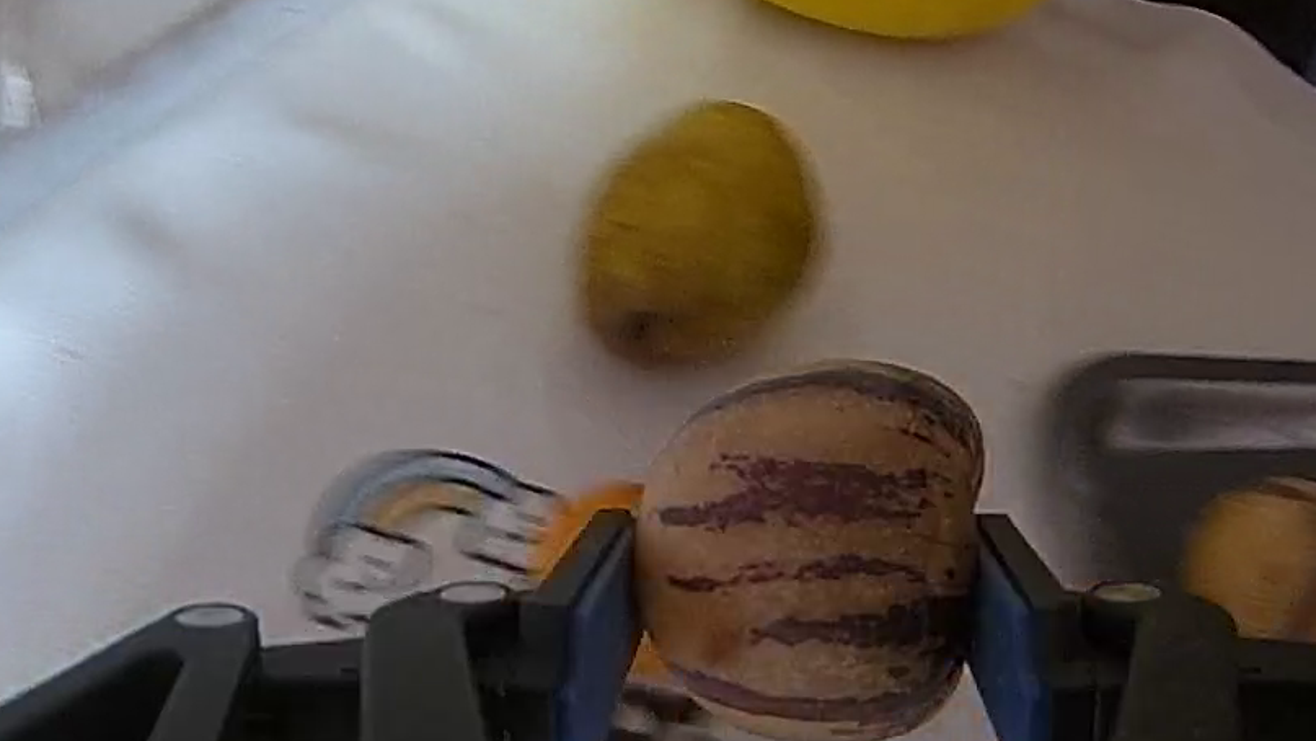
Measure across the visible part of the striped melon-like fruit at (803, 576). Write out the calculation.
Real span ≈ 4.5 cm
Edges: (790, 738), (821, 367)
Span in the image = sqrt((821 - 790)^2 + (738 - 367)^2) = 372 px
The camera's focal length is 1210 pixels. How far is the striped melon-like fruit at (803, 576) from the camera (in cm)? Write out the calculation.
Distance = focal length * real span / span in the image = 1210 * 4.5 / 372 = 14.6 cm
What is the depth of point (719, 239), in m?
0.255
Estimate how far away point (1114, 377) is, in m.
0.305
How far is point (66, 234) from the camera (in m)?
0.252
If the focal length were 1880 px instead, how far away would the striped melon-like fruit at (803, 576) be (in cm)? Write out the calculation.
Distance = focal length * real span / span in the image = 1880 * 4.5 / 372 = 22.7 cm
